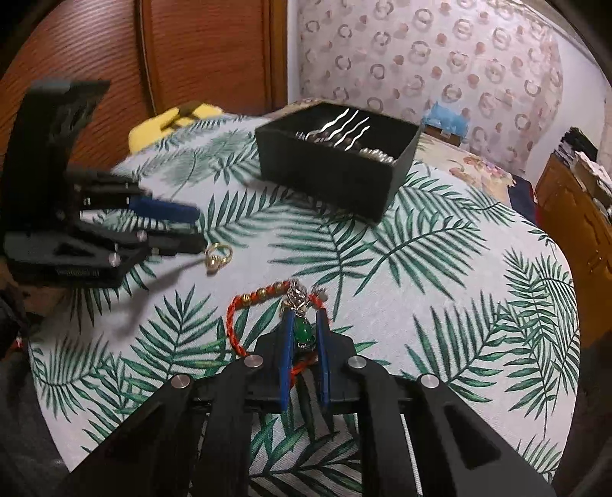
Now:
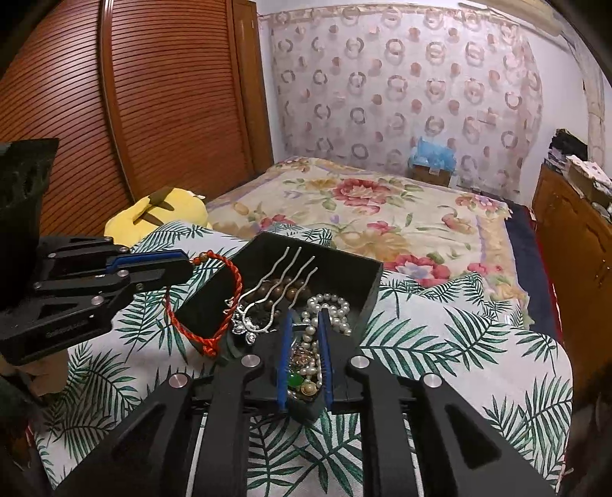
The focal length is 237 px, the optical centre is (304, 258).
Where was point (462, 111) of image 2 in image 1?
[480, 86]
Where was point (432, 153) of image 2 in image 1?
[446, 118]
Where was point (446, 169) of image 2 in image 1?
[458, 134]
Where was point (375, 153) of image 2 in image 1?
[389, 108]
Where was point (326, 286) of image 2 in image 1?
[373, 145]
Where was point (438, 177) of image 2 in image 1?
[449, 139]
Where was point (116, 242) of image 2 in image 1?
[142, 144]
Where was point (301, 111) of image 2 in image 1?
[322, 59]
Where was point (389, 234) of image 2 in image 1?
hidden
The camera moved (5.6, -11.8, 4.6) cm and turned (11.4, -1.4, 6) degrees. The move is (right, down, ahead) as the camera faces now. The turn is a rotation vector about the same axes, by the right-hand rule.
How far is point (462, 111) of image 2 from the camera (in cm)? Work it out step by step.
In image 1: (480, 86)
Lens distortion: too large to triangulate
Depth by eye ≈ 121.2 cm
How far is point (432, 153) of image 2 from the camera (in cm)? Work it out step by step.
In image 1: (446, 118)
Lens distortion: too large to triangulate
Depth by eye ≈ 149.9 cm
